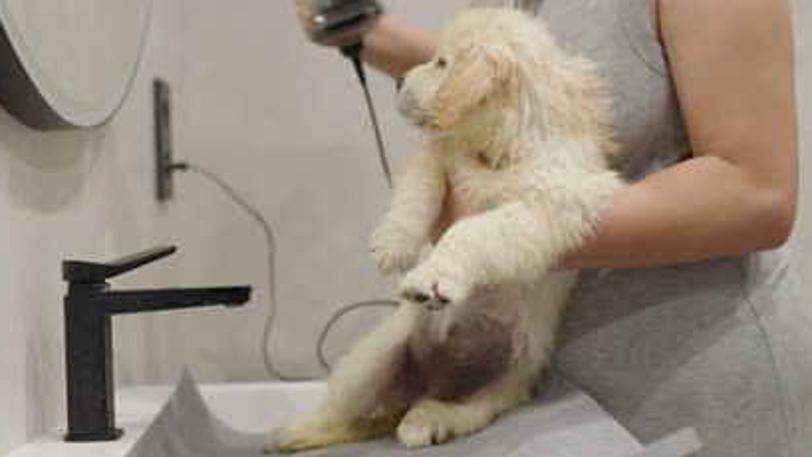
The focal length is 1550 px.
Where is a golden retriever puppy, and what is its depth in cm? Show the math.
Location: (491, 253)
Endpoints: (400, 440), (546, 30)
Apparent size = √((546 - 400)² + (440 - 30)²) = 435 px
Physical size ≈ 34.4 cm
Distance from the camera = focal length · physical size / apparent size = 1550 · 34.4 / 435 = 122.6 cm
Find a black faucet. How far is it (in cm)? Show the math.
Location: (98, 334)
Endpoints: (64, 438), (167, 247)
Apparent size = √((167 - 64)² + (438 - 247)²) = 217 px
Physical size ≈ 18.8 cm
Distance from the camera = focal length · physical size / apparent size = 1550 · 18.8 / 217 = 134.3 cm
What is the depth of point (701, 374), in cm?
121.4
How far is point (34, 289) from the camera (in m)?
1.39
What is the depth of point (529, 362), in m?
1.27
